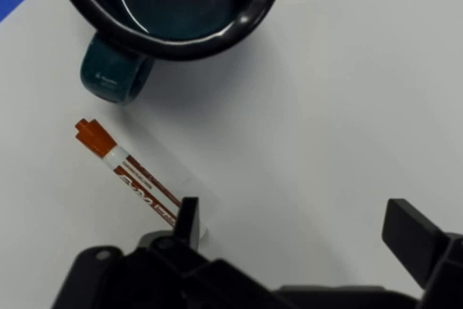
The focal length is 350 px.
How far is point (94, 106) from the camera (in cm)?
25.1
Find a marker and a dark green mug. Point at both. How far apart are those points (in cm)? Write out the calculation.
Marker: pixel (142, 184), depth ~ 24.8 cm
Dark green mug: pixel (109, 70), depth ~ 17.1 cm
Gap in the image plane ~ 5.9 cm
Depth gap = 24.8 - 17.1 = 7.7 cm
Distance = sqrt(gap in the image plane**2 + depth gap**2) = sqrt(5.9**2 + 7.7**2) = 9.7 cm
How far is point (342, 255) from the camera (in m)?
0.302
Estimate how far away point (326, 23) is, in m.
0.250
